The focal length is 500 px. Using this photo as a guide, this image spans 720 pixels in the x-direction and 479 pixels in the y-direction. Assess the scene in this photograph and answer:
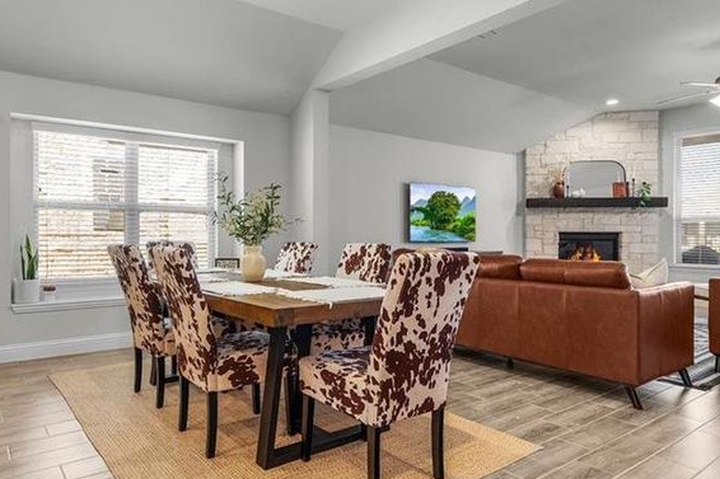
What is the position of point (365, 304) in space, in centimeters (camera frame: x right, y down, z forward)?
(1, 28, 220)

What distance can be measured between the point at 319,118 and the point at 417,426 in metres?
3.15

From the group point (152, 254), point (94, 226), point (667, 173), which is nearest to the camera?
point (152, 254)

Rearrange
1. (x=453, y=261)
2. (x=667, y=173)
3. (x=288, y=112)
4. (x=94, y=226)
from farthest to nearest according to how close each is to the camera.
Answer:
(x=667, y=173)
(x=288, y=112)
(x=94, y=226)
(x=453, y=261)

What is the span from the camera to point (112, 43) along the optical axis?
3638 mm

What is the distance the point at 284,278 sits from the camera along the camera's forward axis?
308cm

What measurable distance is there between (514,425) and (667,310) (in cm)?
132

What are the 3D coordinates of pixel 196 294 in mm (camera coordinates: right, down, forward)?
(-704, 233, 2066)

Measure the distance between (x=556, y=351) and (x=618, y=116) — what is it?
5592 millimetres

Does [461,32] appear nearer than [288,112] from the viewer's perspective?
Yes

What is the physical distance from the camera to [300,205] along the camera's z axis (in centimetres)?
494

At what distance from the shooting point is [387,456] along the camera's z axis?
7.62 ft

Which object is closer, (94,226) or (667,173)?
(94,226)

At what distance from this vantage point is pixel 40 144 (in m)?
3.89

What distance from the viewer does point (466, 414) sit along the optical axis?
2.92 metres

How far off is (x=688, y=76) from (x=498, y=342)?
4477 millimetres

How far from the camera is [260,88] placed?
4637 mm

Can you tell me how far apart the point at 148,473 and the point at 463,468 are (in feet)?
4.44

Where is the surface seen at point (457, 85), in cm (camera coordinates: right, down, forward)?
(105, -173, 584)

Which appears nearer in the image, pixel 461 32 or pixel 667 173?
pixel 461 32

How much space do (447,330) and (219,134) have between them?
354cm

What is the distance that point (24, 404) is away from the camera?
274 cm

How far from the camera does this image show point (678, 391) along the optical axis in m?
3.53
